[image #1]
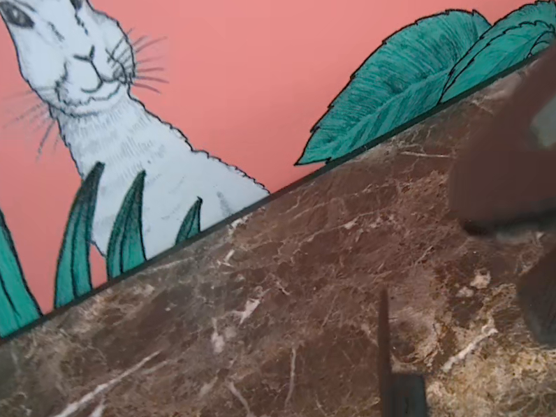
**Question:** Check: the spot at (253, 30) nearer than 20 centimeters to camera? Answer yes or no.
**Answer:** no

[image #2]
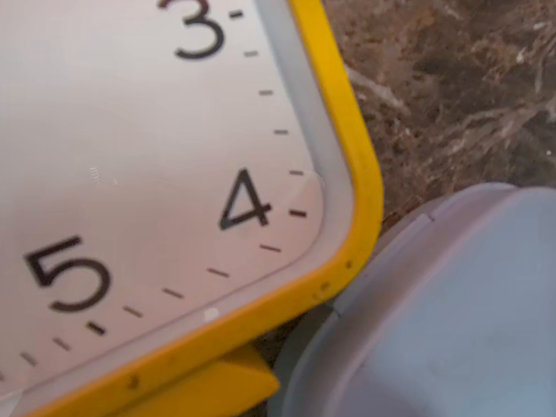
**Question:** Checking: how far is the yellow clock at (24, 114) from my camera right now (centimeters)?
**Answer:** I'd estimate 8.4 centimeters.

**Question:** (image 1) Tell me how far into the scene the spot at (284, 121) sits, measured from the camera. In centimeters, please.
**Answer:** Close to 42.9 centimeters.

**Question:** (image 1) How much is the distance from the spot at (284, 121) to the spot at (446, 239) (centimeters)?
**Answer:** roughly 17.8 centimeters

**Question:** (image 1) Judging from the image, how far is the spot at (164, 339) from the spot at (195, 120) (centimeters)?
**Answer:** Best guess: 15.9 centimeters.

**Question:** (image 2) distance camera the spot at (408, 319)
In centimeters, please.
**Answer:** It's roughly 8.4 centimeters from the lens.

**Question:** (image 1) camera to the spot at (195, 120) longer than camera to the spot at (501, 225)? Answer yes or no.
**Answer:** yes

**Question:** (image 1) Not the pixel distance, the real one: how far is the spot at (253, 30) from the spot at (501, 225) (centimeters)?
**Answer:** Close to 35.1 centimeters.

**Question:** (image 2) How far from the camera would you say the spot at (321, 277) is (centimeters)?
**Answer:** 7.8 centimeters from the camera.

